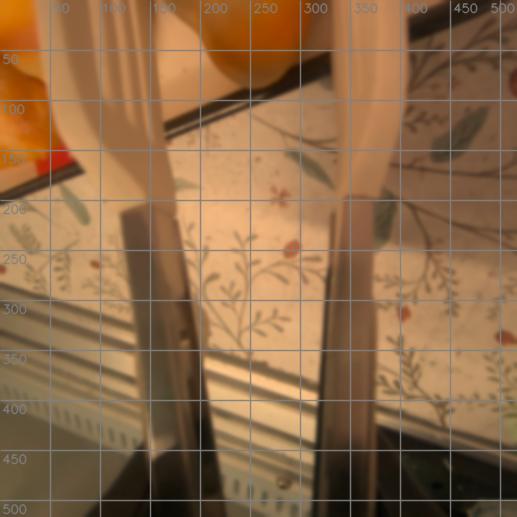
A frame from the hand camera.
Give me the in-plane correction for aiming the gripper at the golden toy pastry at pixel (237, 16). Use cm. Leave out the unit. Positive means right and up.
[-0.7, 9.7]
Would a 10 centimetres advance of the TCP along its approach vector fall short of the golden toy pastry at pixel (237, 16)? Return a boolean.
False
